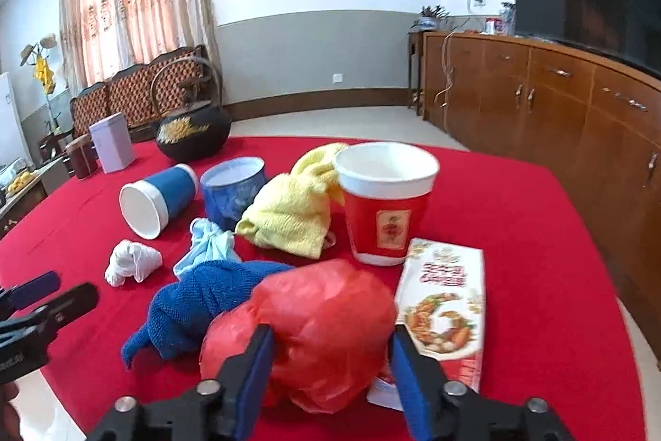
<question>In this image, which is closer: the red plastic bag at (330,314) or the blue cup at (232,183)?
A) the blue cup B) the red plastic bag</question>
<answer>B</answer>
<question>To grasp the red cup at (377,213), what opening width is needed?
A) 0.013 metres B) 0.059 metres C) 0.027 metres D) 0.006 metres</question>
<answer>B</answer>
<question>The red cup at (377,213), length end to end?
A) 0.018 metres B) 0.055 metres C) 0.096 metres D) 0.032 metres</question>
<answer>C</answer>
